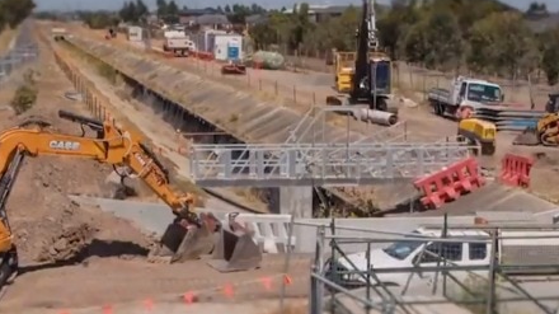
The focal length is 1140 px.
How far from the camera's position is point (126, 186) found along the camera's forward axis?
3249 centimetres

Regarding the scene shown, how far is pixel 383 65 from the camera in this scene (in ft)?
151

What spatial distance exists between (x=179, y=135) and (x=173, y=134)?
6.60 meters

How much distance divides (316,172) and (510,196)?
16.7ft

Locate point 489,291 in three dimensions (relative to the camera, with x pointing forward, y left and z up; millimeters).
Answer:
(12791, -2356, -1509)

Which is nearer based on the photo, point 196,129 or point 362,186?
point 362,186

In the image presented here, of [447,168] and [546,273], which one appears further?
[447,168]

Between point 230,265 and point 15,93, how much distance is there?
4874 centimetres

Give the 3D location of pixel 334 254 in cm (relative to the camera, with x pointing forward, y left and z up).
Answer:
(1544, -75, -132)

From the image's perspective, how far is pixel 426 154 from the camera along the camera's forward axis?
3107 cm

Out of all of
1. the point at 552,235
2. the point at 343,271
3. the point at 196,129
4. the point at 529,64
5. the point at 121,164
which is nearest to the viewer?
the point at 343,271

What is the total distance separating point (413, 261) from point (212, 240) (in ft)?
23.4

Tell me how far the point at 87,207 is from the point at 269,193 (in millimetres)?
6947

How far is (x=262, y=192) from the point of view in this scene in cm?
3658

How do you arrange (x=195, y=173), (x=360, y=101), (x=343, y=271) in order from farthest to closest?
(x=360, y=101), (x=195, y=173), (x=343, y=271)

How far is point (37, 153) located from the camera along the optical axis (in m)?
22.8

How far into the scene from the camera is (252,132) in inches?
1949

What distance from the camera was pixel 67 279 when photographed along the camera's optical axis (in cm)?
2307

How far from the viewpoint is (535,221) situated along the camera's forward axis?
2435 cm

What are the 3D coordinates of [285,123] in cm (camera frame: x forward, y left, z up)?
(4791, -24, 138)

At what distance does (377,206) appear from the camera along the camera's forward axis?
107 ft

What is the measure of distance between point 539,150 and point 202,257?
16561 mm

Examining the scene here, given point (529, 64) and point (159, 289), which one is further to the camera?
point (529, 64)
